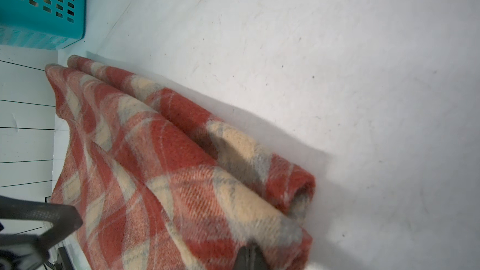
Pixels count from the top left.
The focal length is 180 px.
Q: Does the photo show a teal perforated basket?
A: yes
